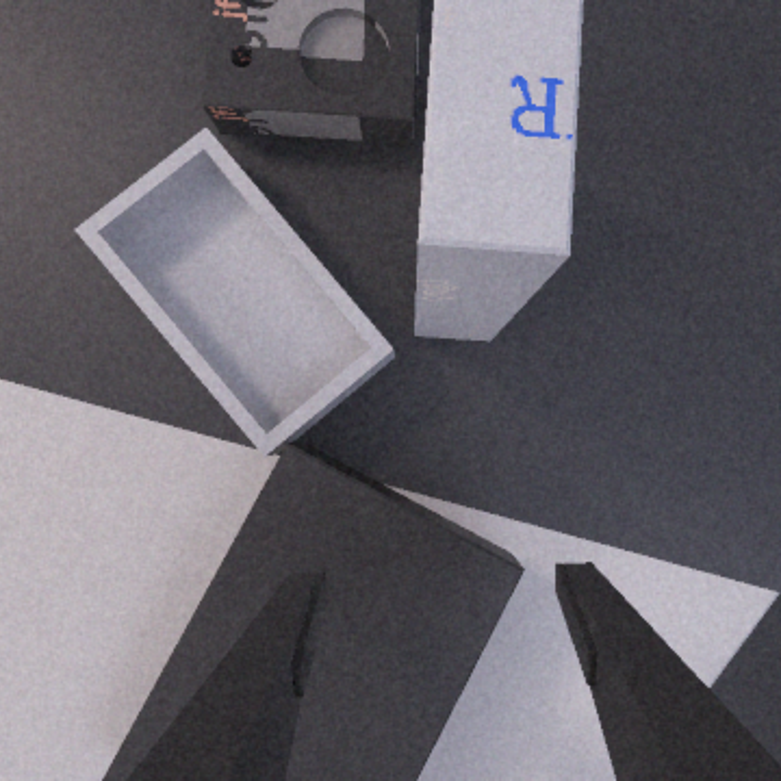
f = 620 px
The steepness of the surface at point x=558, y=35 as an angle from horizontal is 0 degrees.
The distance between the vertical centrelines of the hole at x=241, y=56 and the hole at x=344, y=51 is 0.028 m.
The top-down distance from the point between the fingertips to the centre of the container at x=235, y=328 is 0.090 m.
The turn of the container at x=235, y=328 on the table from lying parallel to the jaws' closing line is 52 degrees.
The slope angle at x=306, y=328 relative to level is 0 degrees.
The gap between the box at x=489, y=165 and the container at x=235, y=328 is 0.008 m.
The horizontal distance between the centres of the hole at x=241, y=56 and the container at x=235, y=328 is 0.066 m.
